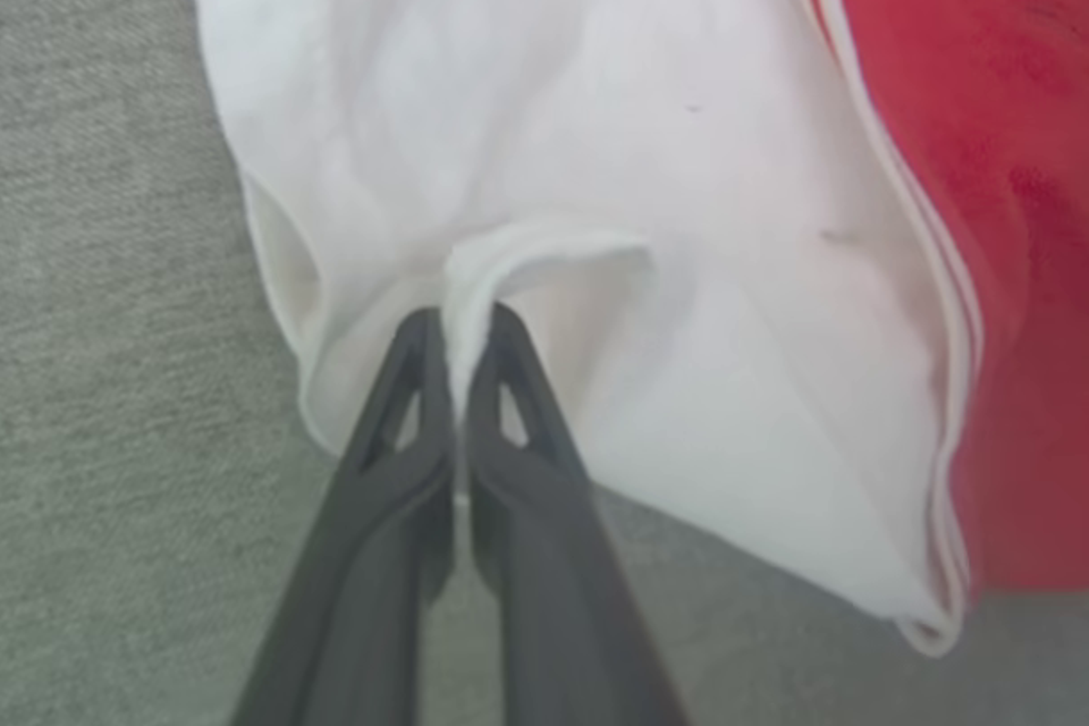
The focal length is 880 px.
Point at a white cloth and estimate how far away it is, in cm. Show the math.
Pixel: (546, 127)
Endpoints: (271, 300), (867, 122)
Apparent size = √((867 - 271)² + (300 - 122)²) = 622 px
True size ≈ 9.6 cm
Depth = focal length × true size / apparent size = 880 × 9.6 / 622 = 13.6 cm
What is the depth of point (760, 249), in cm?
13.4
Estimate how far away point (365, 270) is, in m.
0.118
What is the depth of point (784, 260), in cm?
13.4
